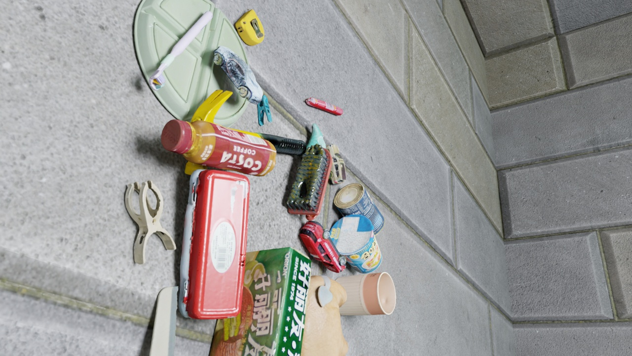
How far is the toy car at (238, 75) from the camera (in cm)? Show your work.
Edge pixels: (218, 47), (261, 101)
Actual span ≈ 10.7 cm
Span in pixels = √((261 - 218)² + (101 - 47)²) = 69 px
Focal length ≈ 450 px
Distance from the camera = focal length · actual span / span in pixels = 450 · 10.7 / 69 = 69.8 cm
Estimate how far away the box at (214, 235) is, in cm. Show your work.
Edge pixels: (220, 170), (208, 319)
Actual span ≈ 20.7 cm
Span in pixels = √((220 - 208)² + (319 - 170)²) = 149 px
Distance from the camera = focal length · actual span / span in pixels = 450 · 20.7 / 149 = 62.5 cm
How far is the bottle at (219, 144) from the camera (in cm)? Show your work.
Edge pixels: (161, 133), (275, 161)
Actual span ≈ 16.1 cm
Span in pixels = √((275 - 161)² + (161 - 133)²) = 117 px
Distance from the camera = focal length · actual span / span in pixels = 450 · 16.1 / 117 = 61.9 cm
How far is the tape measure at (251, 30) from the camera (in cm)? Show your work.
Edge pixels: (242, 14), (259, 43)
Actual span ≈ 6.1 cm
Span in pixels = √((259 - 242)² + (43 - 14)²) = 34 px
Distance from the camera = focal length · actual span / span in pixels = 450 · 6.1 / 34 = 80.7 cm
